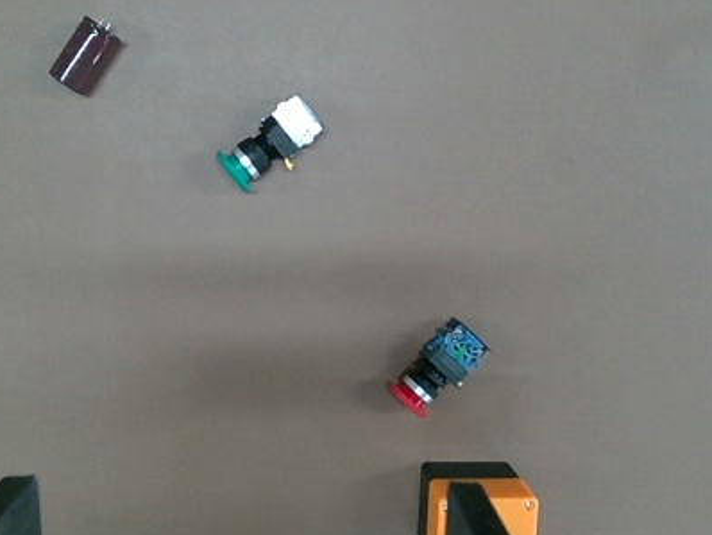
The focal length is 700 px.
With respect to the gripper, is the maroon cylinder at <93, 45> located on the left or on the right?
Left

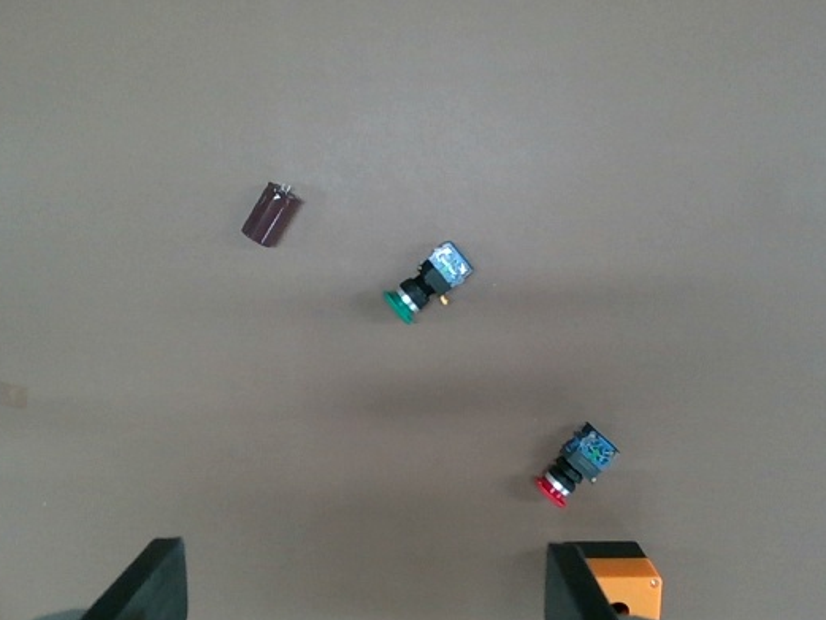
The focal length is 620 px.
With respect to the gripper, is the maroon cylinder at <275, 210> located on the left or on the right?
Left

